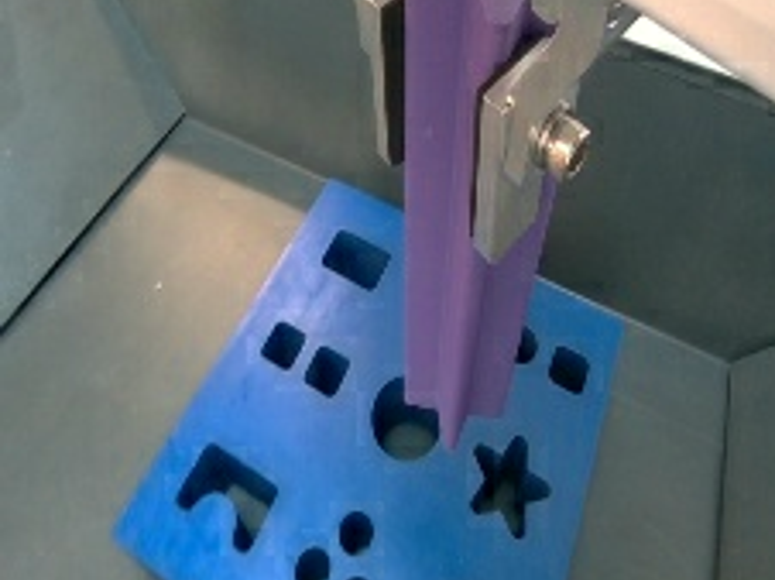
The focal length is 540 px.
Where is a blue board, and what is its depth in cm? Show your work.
Location: (320, 516)
Edge pixels: (206, 380), (568, 561)
Size in pixels = sqrt((568 - 206)**2 + (561 - 380)**2) = 405 px
Real size ~ 22.7 cm
Distance = focal length * real size / size in pixels = 540 * 22.7 / 405 = 30.3 cm
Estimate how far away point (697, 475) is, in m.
0.361
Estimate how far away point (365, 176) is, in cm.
46.5
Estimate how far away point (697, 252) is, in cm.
37.2
